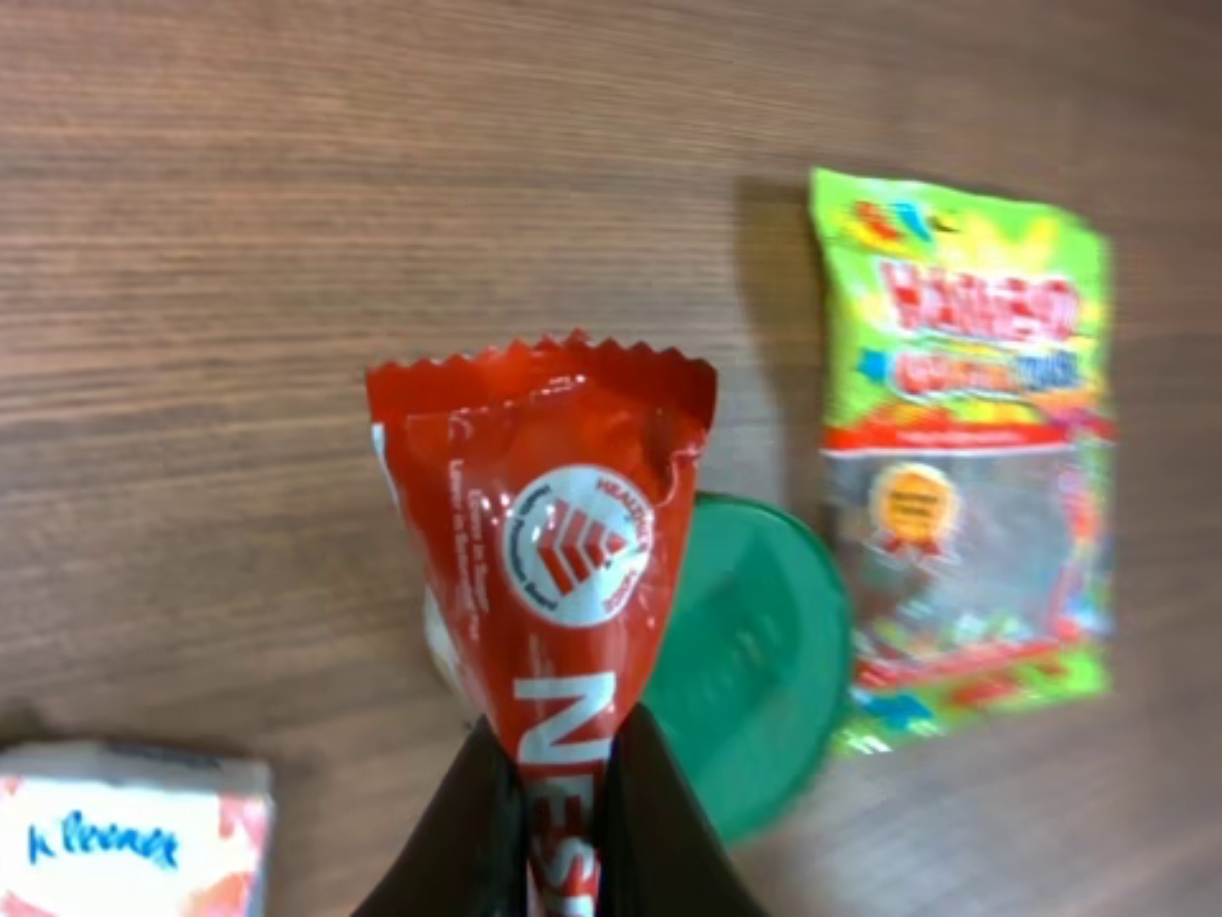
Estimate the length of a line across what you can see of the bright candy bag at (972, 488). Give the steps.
Physical size ≈ 17.9 cm
Endpoints: (958, 193), (984, 714)
Apparent size = sqrt((984 - 958)^2 + (714 - 193)^2) = 522 px
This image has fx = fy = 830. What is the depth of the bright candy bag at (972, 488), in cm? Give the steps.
Distance from the camera = focal length * physical size / apparent size = 830 * 17.9 / 522 = 28.5 cm
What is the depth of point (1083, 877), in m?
0.344
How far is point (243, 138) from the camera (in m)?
0.196
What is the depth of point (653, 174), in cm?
24.7
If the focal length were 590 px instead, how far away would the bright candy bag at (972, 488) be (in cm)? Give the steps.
Distance from the camera = focal length * physical size / apparent size = 590 * 17.9 / 522 = 20.2 cm
